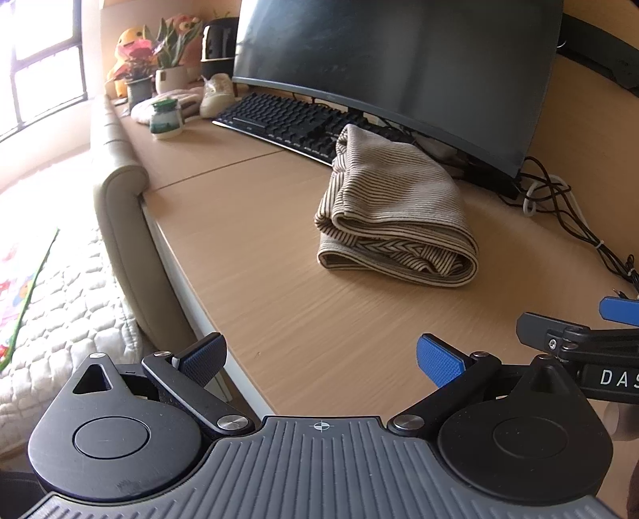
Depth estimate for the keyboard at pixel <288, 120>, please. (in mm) Somewhere near 495 millimetres.
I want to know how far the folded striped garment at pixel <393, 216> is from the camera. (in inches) I'd say 9.4 inches.
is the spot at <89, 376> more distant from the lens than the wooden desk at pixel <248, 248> no
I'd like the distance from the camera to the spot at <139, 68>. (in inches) About 27.3 inches from the camera.
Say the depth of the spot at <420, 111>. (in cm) Roughly 35.6 centimetres.
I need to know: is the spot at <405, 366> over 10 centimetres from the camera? yes
